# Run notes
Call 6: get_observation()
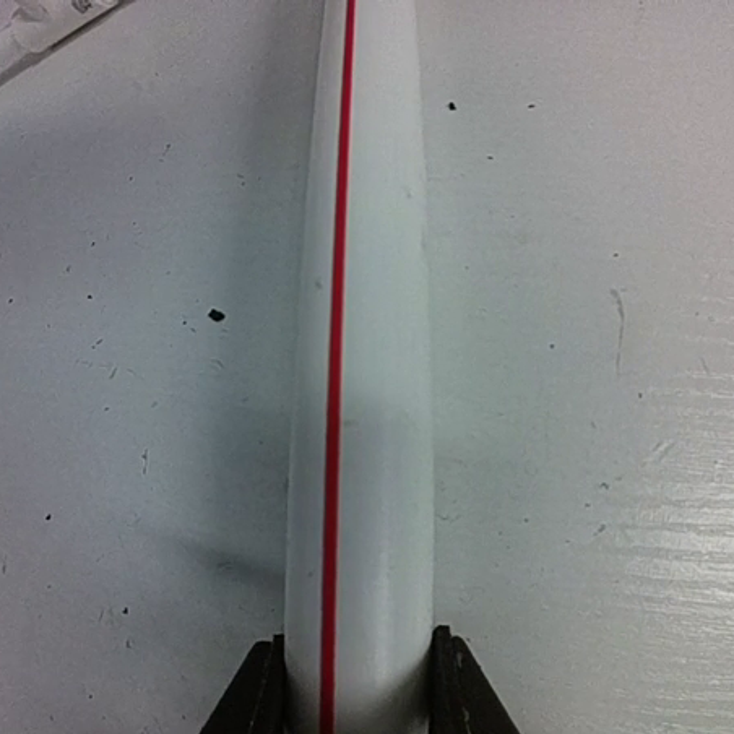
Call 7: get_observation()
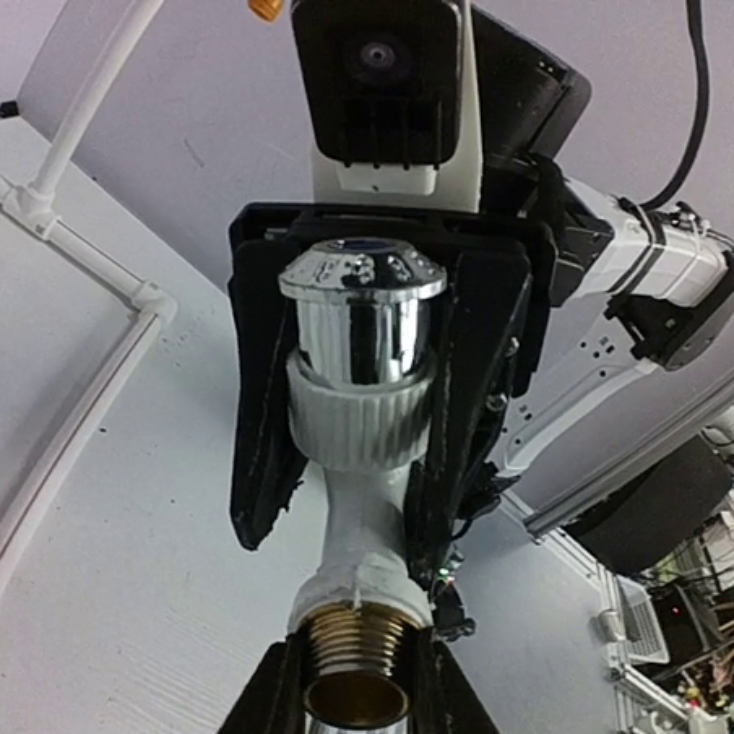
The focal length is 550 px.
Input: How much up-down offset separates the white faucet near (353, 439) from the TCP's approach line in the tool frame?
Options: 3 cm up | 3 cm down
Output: 3 cm up
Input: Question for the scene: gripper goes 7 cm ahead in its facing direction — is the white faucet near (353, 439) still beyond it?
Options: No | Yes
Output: No
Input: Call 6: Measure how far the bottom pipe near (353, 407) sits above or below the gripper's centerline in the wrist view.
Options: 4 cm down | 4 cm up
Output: 4 cm up
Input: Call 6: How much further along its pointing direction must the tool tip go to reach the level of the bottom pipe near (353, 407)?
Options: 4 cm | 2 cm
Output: 2 cm
